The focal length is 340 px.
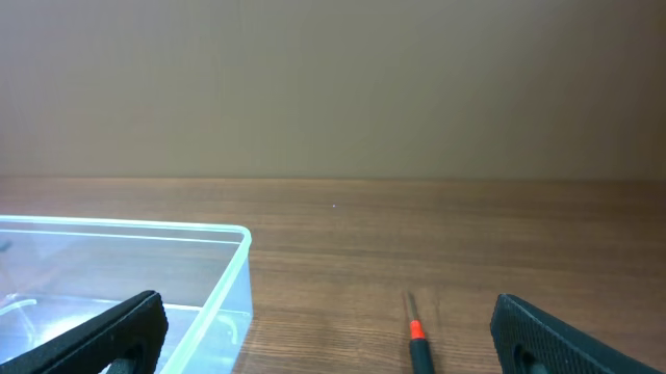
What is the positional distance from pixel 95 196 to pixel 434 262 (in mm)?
599

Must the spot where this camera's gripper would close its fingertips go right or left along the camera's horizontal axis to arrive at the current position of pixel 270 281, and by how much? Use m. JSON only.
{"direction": "left", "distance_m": 0.069}

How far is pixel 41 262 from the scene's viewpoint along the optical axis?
0.371 m

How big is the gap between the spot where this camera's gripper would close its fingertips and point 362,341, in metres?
0.243

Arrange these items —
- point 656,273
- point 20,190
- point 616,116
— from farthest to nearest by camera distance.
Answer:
point 20,190, point 616,116, point 656,273

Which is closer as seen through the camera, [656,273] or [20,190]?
[656,273]

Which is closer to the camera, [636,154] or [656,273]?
[656,273]

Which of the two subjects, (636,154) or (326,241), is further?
(636,154)

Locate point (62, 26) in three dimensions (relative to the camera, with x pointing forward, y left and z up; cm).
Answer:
(58.3, 46.6, 27.8)

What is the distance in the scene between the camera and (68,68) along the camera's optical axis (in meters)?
0.616

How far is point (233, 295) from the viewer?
290 millimetres

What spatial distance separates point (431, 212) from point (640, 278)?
246 mm

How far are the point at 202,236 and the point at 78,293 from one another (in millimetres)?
190

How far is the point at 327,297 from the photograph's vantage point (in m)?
0.363

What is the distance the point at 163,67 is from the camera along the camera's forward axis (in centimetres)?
59.5

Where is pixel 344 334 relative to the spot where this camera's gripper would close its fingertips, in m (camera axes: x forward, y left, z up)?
(0.223, -0.014, -0.106)

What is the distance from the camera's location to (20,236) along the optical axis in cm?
35.7

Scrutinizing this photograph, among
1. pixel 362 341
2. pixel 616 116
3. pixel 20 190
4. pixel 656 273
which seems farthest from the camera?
pixel 20 190

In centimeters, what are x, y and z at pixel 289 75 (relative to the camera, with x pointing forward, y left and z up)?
(57.9, 6.9, 19.0)

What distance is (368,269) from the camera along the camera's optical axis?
402 millimetres

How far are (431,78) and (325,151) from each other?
223mm

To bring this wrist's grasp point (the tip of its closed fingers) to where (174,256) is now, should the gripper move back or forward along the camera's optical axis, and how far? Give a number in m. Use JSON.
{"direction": "forward", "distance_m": 0.246}

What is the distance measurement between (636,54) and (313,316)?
61.4 cm

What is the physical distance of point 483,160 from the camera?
608 millimetres

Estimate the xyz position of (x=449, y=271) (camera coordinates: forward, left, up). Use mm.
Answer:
(392, -139, -100)

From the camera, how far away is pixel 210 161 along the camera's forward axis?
66.6 centimetres

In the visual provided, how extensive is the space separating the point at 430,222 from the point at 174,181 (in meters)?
0.490
